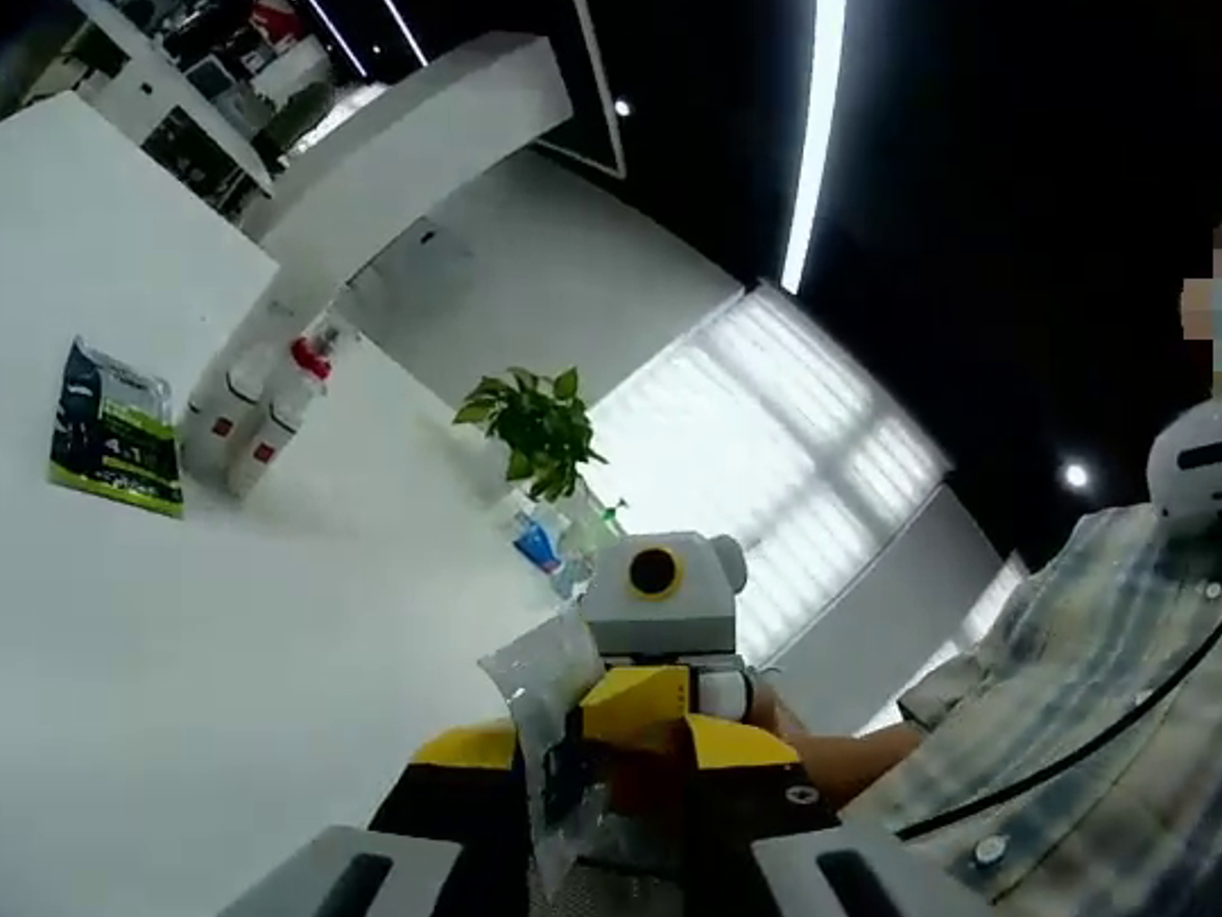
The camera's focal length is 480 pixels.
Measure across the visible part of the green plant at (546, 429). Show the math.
Real size: about 30.6 cm
Endpoints: (499, 378), (578, 463)
Apparent size = sqrt((578 - 499)^2 + (463 - 378)^2) = 116 px
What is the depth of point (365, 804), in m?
0.220
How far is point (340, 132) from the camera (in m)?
1.844
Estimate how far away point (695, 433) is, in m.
2.594
